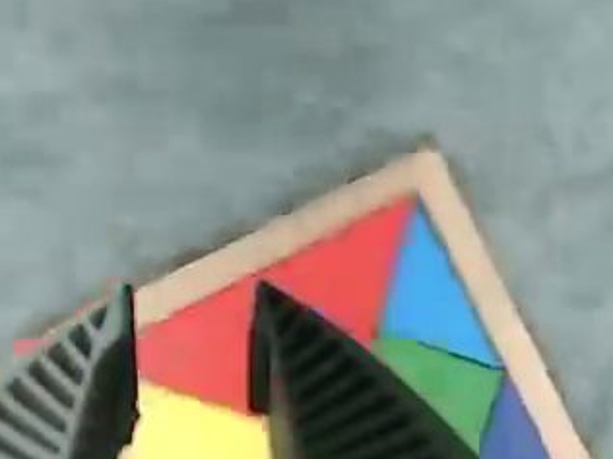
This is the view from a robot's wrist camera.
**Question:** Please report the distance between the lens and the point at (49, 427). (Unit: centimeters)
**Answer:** 9.6 centimeters.

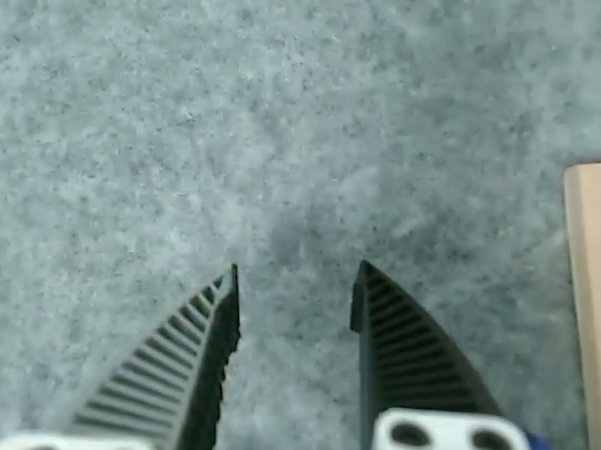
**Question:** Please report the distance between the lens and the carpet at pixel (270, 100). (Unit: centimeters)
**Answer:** 16.6 centimeters.

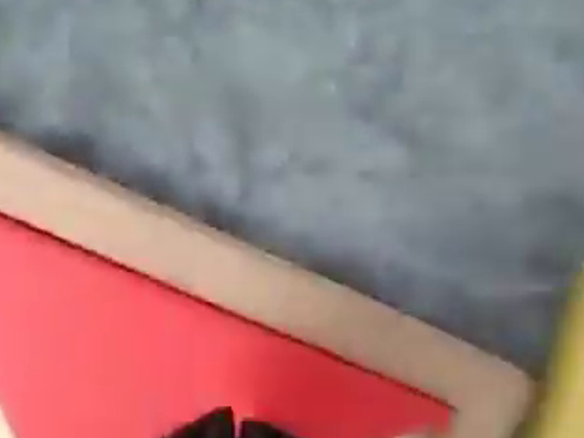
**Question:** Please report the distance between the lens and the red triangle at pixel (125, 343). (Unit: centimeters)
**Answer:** 13.1 centimeters.

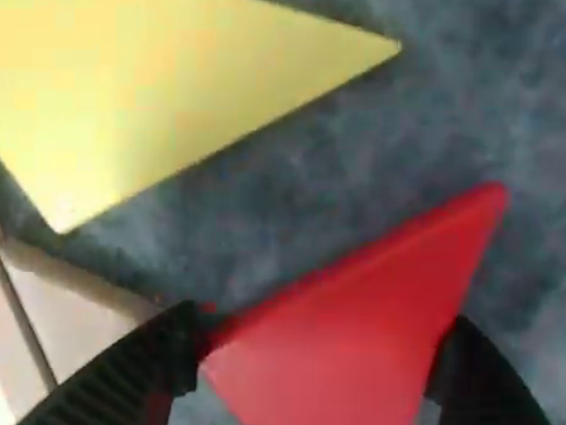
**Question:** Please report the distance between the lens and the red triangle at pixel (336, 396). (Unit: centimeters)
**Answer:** 11.6 centimeters.

